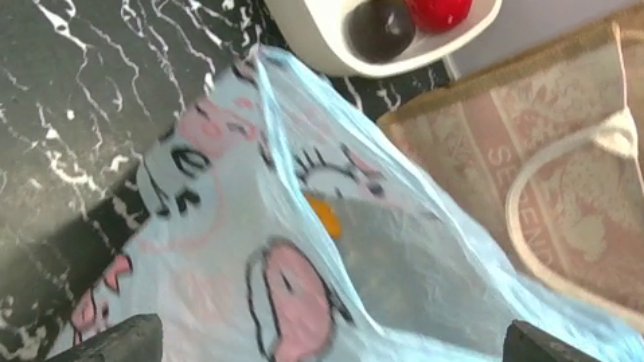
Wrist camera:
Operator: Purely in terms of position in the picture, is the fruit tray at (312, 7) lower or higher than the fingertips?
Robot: In the picture, the fruit tray at (312, 7) appears higher than the fingertips.
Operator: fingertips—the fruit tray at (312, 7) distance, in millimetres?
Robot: Measured at the fingertips, my distance to the fruit tray is 400 mm.
